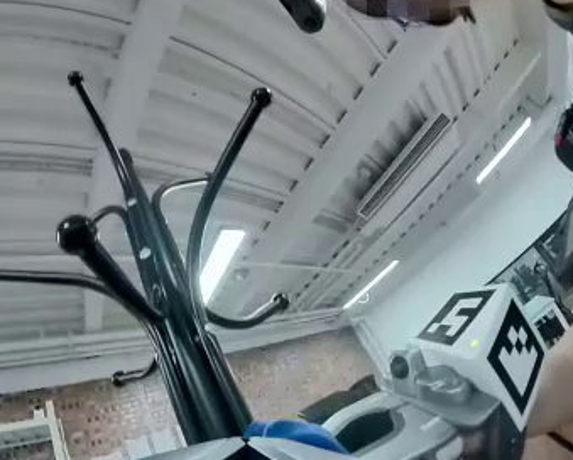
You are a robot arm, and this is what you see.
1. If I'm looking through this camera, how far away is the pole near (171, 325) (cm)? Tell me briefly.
The pole near (171, 325) appears at a camera distance of 18.2 centimeters.
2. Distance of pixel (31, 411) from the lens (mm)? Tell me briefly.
The distance between the lens and pixel (31, 411) is 1224 millimeters.
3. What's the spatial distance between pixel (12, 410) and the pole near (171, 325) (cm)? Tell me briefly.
The Euclidean distance from pixel (12, 410) to the pole near (171, 325) measures 296.2 centimeters.
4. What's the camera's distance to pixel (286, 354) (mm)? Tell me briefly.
From the viewpoint of this photo, pixel (286, 354) is 3929 millimeters away.
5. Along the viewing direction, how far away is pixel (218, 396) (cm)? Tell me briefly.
Looking through the camera, pixel (218, 396) is about 15.1 centimeters away.
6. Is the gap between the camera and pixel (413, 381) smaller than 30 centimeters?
Yes.
